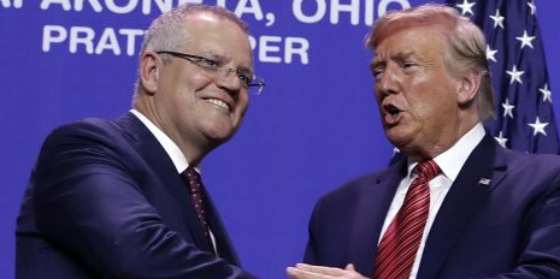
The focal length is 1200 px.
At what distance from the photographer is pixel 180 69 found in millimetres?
3100

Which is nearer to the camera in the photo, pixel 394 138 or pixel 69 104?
pixel 394 138

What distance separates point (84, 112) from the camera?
4501 millimetres

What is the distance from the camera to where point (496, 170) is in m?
3.08

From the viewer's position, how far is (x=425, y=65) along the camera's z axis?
322 cm

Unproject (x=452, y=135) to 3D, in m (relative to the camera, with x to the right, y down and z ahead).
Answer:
(0.46, -0.01, 3.24)

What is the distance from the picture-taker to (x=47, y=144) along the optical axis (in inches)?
109

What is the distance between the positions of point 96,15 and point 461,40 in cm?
174

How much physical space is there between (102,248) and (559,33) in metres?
2.65

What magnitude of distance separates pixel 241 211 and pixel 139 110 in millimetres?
1411

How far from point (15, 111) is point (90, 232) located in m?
2.08

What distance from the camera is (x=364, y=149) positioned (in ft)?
14.9

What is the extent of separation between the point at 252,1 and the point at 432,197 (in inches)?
66.5

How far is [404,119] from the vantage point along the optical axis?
3.24 meters

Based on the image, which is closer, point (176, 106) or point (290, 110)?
point (176, 106)

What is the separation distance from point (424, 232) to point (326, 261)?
35 cm

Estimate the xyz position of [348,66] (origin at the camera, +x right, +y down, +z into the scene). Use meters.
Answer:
(0.26, -0.28, 4.56)

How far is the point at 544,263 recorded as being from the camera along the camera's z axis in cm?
276

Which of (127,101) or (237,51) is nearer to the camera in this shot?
(237,51)

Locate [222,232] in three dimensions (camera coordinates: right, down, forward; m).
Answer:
(-0.15, 0.24, 3.04)

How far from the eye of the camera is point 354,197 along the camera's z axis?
334 centimetres
